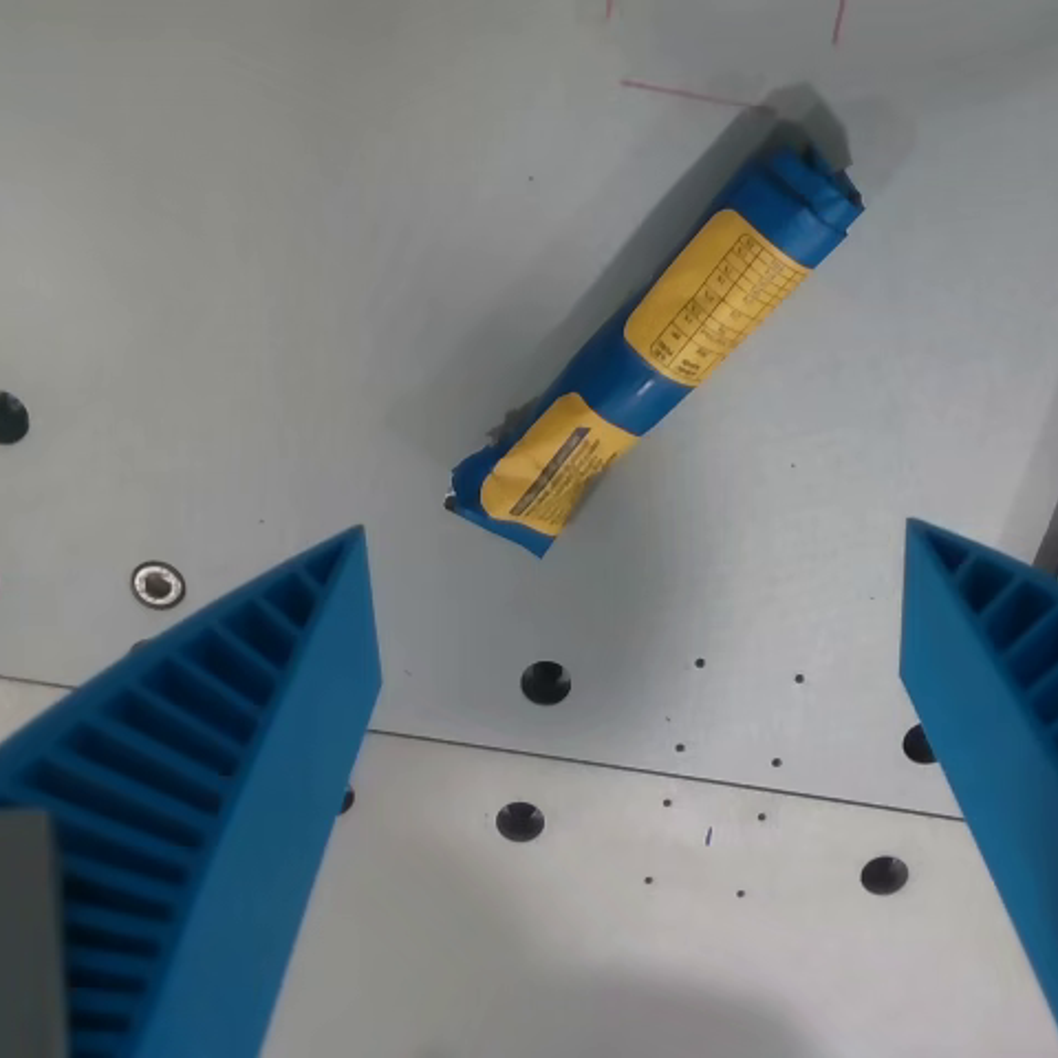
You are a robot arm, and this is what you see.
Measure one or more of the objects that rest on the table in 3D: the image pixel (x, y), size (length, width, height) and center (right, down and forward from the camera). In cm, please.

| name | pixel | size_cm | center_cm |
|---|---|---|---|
| blue plastic bag roll | [785, 210] | [14.9, 3.5, 3.6] | [3.6, -5.4, 40.2] |

